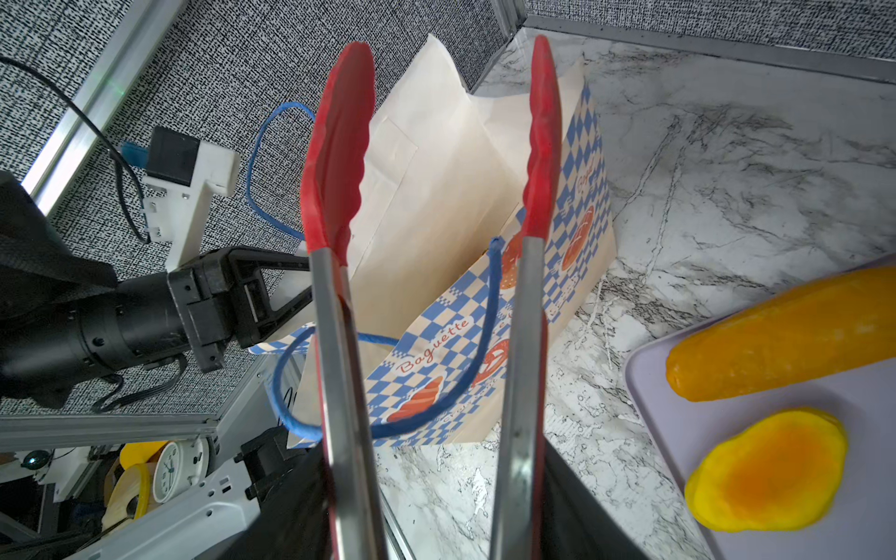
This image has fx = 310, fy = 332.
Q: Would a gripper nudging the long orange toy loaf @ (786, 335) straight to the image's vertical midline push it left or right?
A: left
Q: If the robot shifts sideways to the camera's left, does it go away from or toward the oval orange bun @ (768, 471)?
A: away from
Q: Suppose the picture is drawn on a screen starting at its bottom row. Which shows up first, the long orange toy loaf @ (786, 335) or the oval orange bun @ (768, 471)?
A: the oval orange bun
